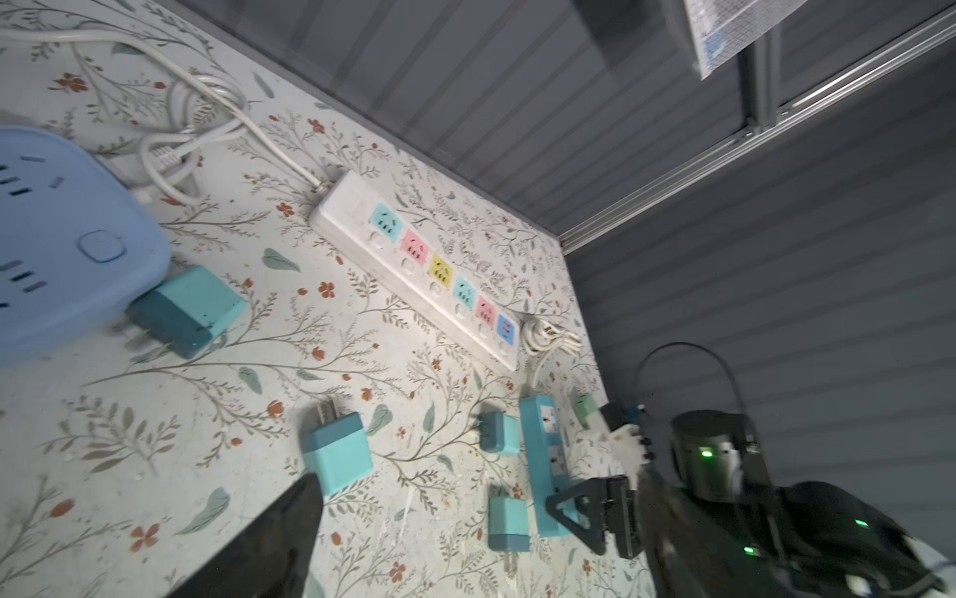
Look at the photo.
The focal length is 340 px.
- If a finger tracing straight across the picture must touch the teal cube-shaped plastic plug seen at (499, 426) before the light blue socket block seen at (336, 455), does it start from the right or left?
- right
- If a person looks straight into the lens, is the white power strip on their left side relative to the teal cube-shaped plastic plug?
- no
